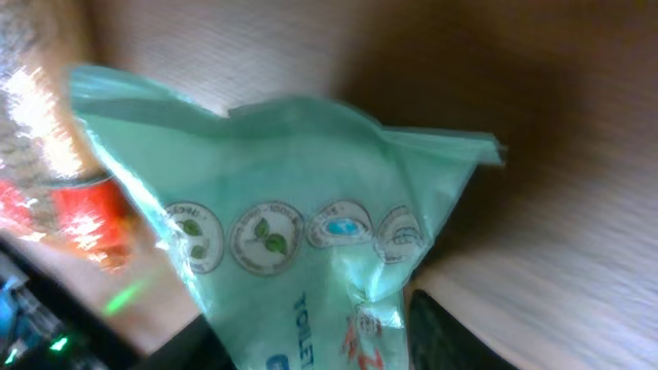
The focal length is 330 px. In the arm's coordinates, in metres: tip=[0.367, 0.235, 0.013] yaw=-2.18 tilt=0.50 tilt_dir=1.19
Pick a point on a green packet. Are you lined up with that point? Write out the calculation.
Green packet: pixel (299, 185)
Spot straight below the gripper: (356, 258)
Offset right in the image ≈ -0.002 m
Offset up in the image ≈ 0.044 m
Image right, in the arm's axes = (cos(yaw), sin(yaw)) = (cos(-2.18), sin(-2.18)) = (-0.572, -0.820)
Image up, in the arm's axes = (-sin(yaw), cos(yaw)) = (0.820, -0.572)
Move = offset right * image right + offset up * image up = -0.002 * (-0.572, -0.820) + 0.044 * (0.820, -0.572) = (0.037, -0.024) m
New position = tip + move = (0.367, 0.235) + (0.037, -0.024) = (0.404, 0.211) m
Length of the move = sqrt(0.037^2 + (-0.024)^2) = 0.044 m
Lined up (within 0.02 m)? 0.044 >= 0.02, so no
